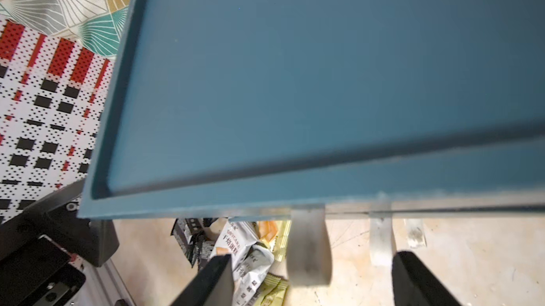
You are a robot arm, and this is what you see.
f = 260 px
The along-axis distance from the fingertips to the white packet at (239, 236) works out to 16 cm.
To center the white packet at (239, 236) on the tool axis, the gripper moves 8 cm to the left and 17 cm down.
